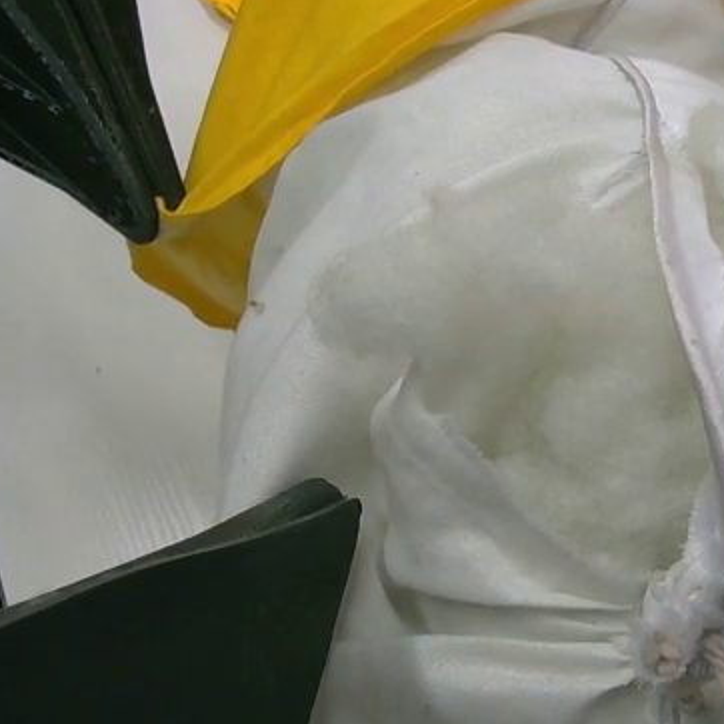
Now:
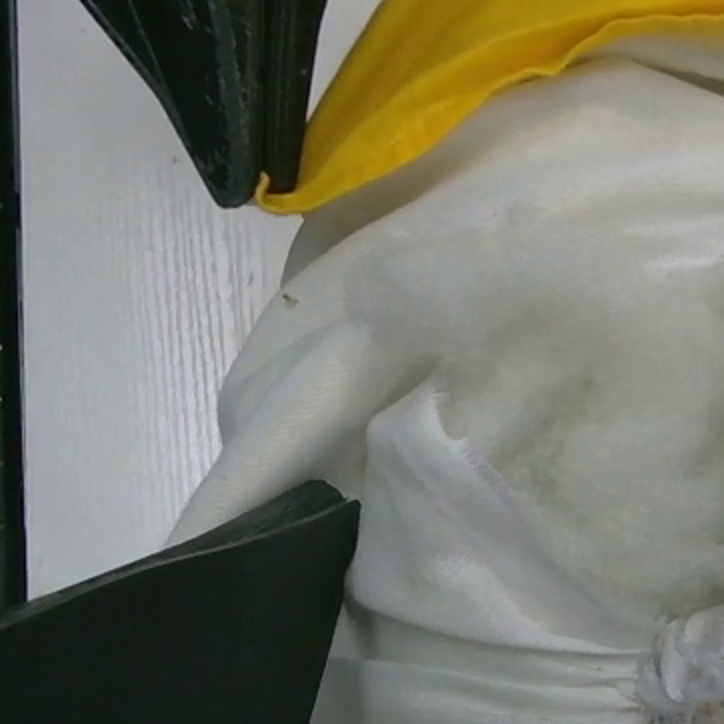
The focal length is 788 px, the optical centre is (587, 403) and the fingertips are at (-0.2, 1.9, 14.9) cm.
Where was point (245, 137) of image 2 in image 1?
[128, 170]
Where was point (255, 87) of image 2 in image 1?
[118, 129]
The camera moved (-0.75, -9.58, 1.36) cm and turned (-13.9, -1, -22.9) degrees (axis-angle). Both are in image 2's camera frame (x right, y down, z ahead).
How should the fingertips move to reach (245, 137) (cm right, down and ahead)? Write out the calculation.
Same point in image 1: (128, 170)
Lens distortion: small
With the camera's turn undone = (128, 170) rotated by (13.9, 1, 22.9) degrees = (267, -240)
Disparity in y = -240 - 137 = -377 px
Pixels from centre = -240 - 403 = -643 px
Depth = (focal length × move down - pixels from centre × move ahead) / disparity = (788 × (-9.58) - (-643) × 1.36) / (-377) = (-7549.04 - (-874.48)) / (-377) = -6674.56 / (-377) = 17.7 cm
Right of the camera ≈ -7.8 cm
Down from the camera ≈ -6.1 cm
Offset = (right, down, depth) - fingertips = (-7.8, -6.1, 17.7) - (-0.2, 1.9, 14.9) = (-7.6, -8.0, 2.8) cm
Is that point where the fingertips would close? no
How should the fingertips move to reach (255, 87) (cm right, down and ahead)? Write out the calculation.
Same point in image 1: (118, 129)
Lens distortion: small
With the camera's turn undone = (118, 129) rotated by (13.9, 1, 22.9) degrees = (269, -296)
Disparity in y = -296 - 87 = -383 px
Pixels from centre = -296 - 403 = -699 px
Depth = (focal length × move down - pixels from centre × move ahead) / disparity = (788 × (-9.58) - (-699) × 1.36) / (-383) = (-7549.04 - (-950.64)) / (-383) = -6598.4 / (-383) = 17.2 cm
Right of the camera = (x - centre x) × depth / focal length = (255 - 587) × 17.2 / 788 = -7.2 cm
Down from the camera = (y - centre y) × depth / focal length = (87 - 403) × 17.2 / 788 = -6.9 cm
Offset = (right, down, depth) - fingertips = (-7.2, -6.9, 17.2) - (-0.2, 1.9, 14.9) = (-7.0, -8.8, 2.3) cm
Is that point where the fingertips would close? no
